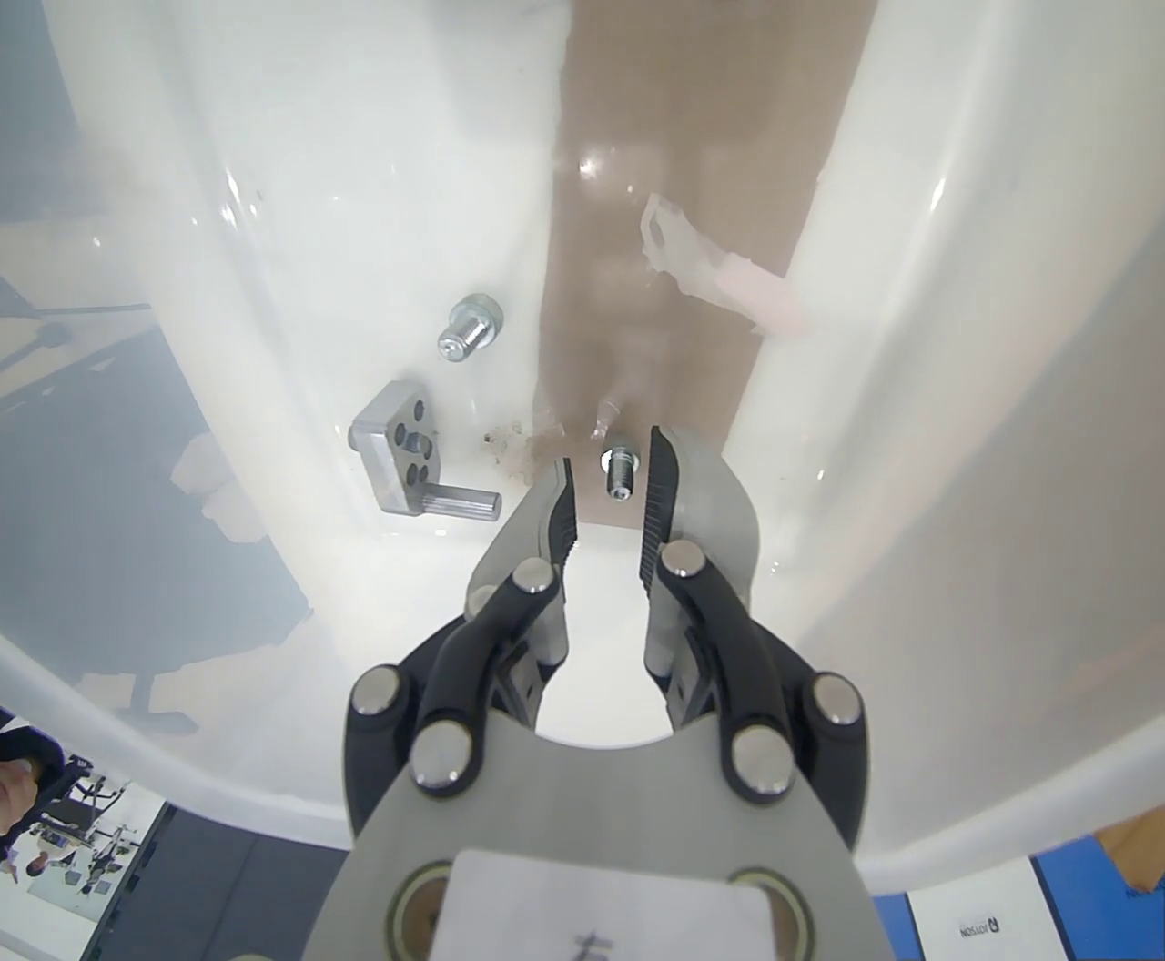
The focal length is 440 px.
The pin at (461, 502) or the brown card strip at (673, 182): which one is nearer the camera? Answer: The brown card strip, it seems.
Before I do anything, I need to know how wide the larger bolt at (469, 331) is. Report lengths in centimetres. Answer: Looks like 1.3cm.
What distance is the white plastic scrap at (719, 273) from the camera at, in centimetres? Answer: 10.7cm, roughly.
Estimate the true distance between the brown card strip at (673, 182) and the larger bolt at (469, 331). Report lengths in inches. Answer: 2.3in
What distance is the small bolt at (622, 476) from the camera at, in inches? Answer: 5.3in.
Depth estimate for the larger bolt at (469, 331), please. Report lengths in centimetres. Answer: Roughly 10.7cm.
